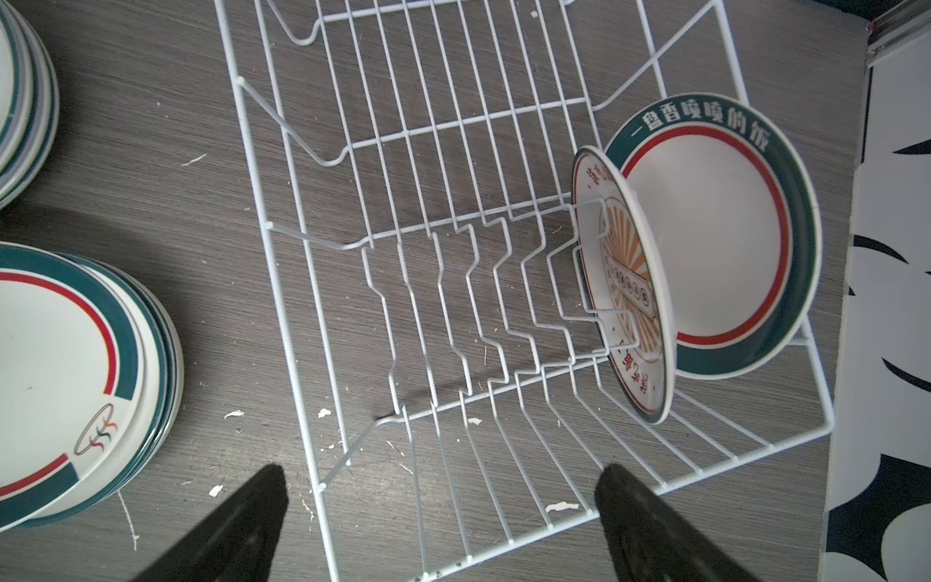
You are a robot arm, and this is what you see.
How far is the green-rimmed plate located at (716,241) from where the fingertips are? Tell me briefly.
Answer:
That's about 21.5cm.
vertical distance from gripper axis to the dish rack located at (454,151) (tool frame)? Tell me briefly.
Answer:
I'd say 6.2cm up.
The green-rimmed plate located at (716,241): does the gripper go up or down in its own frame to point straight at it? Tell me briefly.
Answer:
The gripper should go up.
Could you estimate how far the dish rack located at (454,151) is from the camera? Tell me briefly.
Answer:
It's 31.3cm away.
